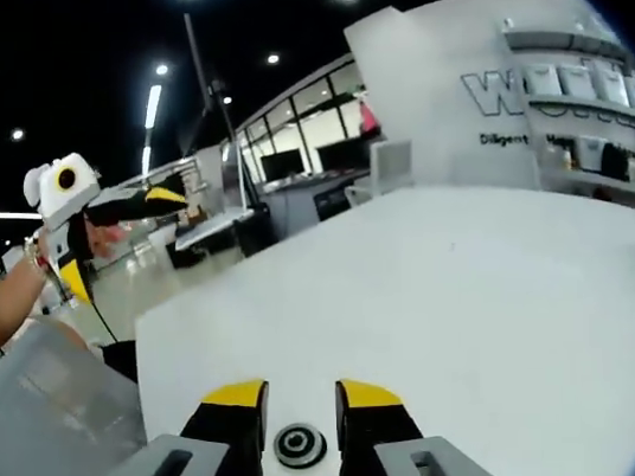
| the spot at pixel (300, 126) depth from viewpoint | 395 cm |
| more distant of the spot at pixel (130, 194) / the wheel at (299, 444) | the spot at pixel (130, 194) |
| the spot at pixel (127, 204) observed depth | 20 cm |
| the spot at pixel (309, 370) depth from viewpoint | 26 cm |
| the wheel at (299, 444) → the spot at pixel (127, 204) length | 28 cm |
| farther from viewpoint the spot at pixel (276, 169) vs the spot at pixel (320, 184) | the spot at pixel (276, 169) |
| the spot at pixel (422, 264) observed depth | 42 cm |
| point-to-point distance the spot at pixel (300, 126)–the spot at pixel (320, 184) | 225 cm |
